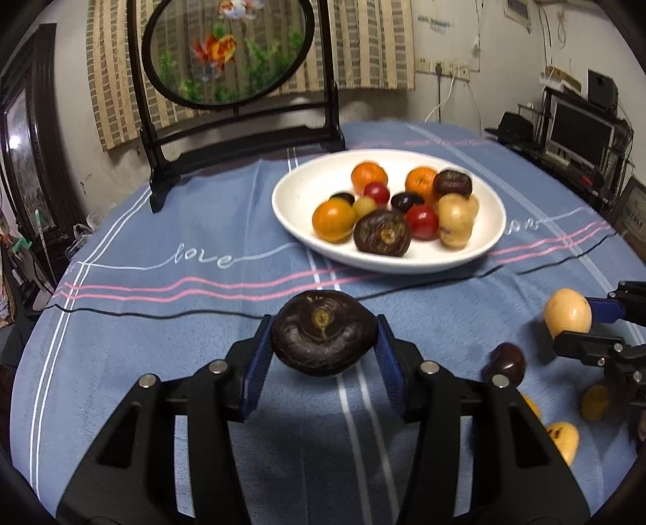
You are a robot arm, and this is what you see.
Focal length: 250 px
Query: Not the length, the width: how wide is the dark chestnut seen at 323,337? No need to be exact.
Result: 44 millimeters
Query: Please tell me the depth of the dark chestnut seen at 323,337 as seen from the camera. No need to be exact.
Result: 102 millimeters
